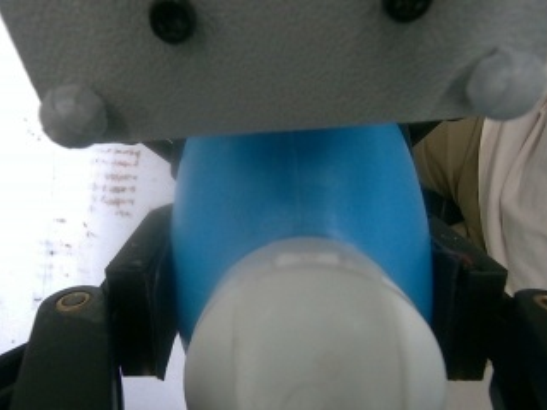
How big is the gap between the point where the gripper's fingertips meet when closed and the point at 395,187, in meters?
0.044

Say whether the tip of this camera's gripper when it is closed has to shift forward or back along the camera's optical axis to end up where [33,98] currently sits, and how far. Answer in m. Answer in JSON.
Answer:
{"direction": "forward", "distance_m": 0.207}

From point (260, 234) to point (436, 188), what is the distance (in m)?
0.499

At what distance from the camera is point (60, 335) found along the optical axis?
0.192 feet

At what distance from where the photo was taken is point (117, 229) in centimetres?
33.3

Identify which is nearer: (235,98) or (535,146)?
(235,98)

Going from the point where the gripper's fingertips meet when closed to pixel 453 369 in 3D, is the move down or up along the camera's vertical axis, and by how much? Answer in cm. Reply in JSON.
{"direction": "down", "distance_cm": 2.7}

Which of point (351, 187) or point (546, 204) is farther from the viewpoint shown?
point (546, 204)

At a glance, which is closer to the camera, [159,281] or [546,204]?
[159,281]

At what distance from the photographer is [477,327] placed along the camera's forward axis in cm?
7.5

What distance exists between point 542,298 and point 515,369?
1.5cm

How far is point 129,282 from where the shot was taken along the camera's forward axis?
7.0 cm

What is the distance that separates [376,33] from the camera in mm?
52

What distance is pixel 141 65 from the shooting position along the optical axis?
5.2cm

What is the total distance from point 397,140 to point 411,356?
46 millimetres

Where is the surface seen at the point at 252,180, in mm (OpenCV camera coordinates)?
(-4, -5, 72)

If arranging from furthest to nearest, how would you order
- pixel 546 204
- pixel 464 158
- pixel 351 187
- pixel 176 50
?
pixel 464 158 → pixel 546 204 → pixel 351 187 → pixel 176 50

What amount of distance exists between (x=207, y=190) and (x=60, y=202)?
0.311m

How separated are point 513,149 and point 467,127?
0.179ft

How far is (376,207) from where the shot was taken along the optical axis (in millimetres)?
73

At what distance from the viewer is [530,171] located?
39.6 cm

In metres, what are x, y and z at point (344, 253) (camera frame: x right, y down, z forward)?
(0.012, 0.008, 0.063)

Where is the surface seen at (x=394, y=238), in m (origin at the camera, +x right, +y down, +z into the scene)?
(0.024, 0.007, 0.075)

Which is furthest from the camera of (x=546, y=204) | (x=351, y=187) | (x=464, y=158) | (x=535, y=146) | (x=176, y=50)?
(x=464, y=158)

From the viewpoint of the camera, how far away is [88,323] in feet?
0.202

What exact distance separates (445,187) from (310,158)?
0.483 m

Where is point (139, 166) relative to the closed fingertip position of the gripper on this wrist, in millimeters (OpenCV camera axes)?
(-124, -42, 215)
